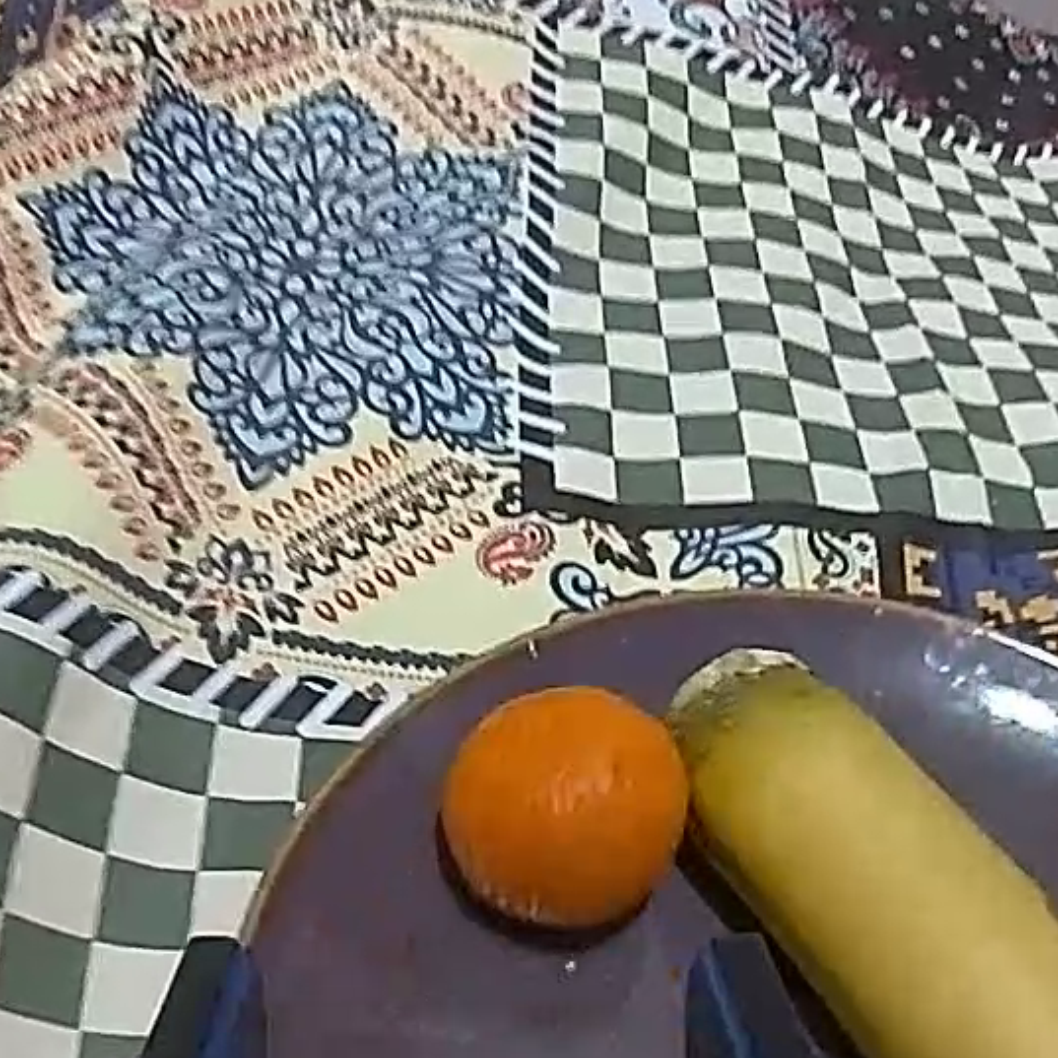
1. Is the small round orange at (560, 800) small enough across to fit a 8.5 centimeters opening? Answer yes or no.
yes
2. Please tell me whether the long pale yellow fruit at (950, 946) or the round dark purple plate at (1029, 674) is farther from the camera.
the round dark purple plate
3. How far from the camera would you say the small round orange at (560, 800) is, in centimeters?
approx. 17.3 centimeters
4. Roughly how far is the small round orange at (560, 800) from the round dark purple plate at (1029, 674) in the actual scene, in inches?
approx. 4.2 inches
